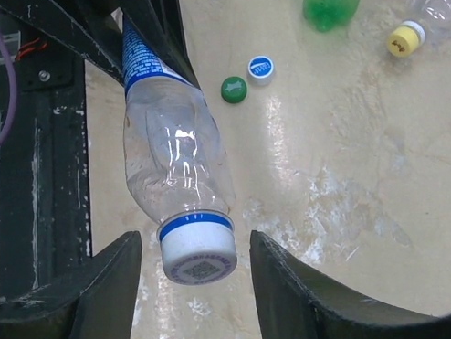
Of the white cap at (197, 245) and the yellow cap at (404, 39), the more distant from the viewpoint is the yellow cap.
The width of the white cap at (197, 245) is 2.8 cm.
